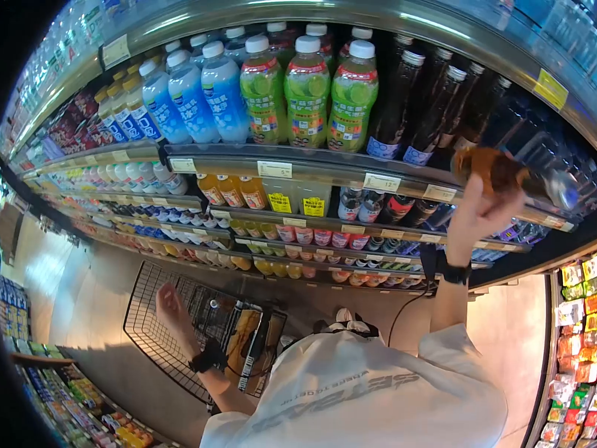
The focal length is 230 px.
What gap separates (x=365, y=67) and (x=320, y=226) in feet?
1.494

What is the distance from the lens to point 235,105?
32.8 cm

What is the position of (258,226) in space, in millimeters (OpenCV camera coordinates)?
(-143, 9, 815)

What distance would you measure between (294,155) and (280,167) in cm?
3.4

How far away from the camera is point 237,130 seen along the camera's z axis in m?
0.372

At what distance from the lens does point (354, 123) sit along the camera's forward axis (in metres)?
0.310

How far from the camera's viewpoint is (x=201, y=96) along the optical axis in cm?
31.3

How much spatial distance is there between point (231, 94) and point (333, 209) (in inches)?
17.08

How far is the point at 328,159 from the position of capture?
391 millimetres

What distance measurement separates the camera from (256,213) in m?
0.648

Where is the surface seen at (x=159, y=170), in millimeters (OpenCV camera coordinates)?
(-375, -139, 517)

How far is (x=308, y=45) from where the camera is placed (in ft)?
0.728

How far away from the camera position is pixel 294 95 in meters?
0.277

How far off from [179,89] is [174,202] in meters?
0.446

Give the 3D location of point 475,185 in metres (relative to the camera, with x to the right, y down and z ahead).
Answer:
(0.203, -0.048, 0.206)

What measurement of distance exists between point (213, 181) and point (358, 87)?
433 mm

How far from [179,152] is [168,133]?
58mm

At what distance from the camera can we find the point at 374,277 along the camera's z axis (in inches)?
46.28
